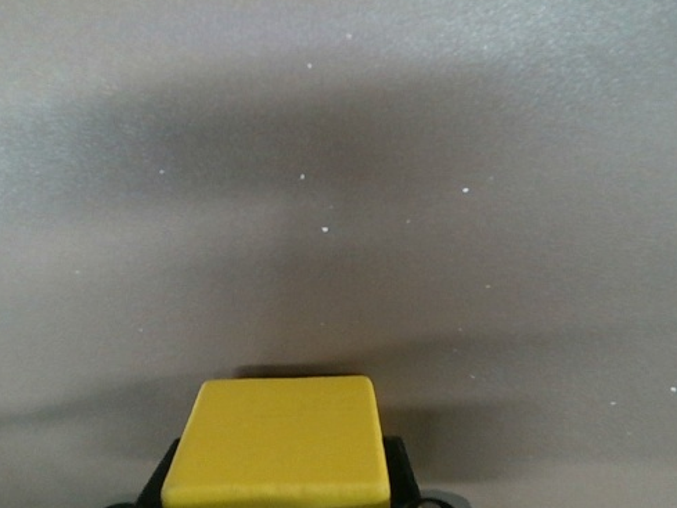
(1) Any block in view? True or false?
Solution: True
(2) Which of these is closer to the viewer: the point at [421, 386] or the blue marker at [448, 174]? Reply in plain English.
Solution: This photo doesn't show any blue marker.
